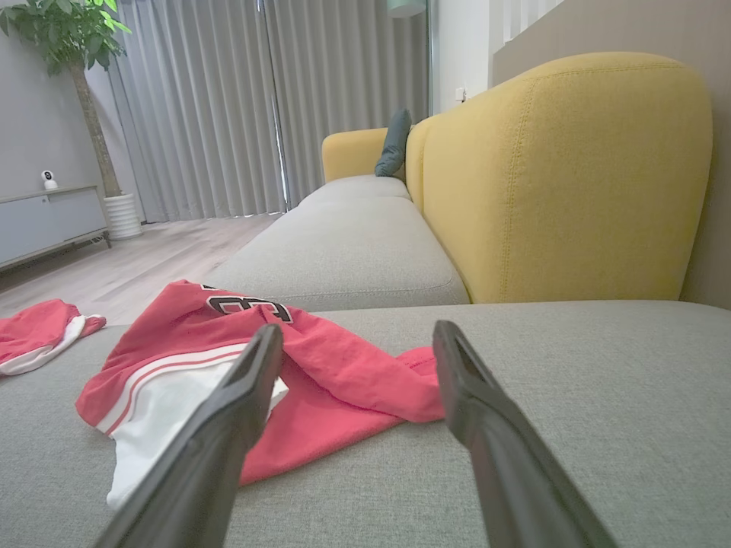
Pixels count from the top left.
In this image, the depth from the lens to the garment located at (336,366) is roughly 29 cm.
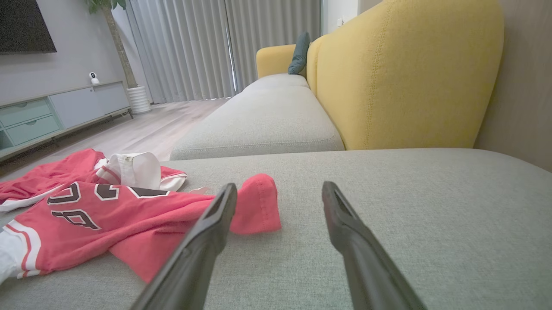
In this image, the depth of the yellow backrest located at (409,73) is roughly 46 cm.
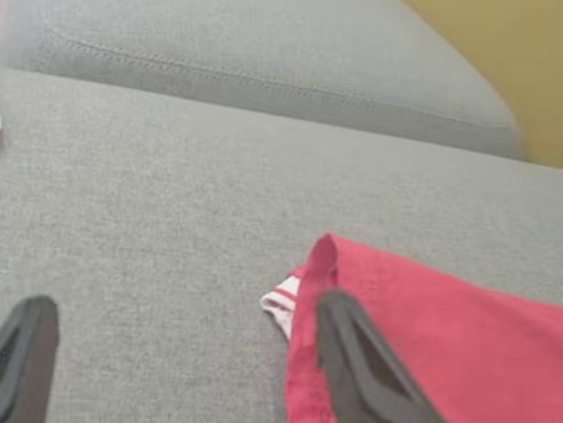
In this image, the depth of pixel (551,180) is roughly 51 cm.
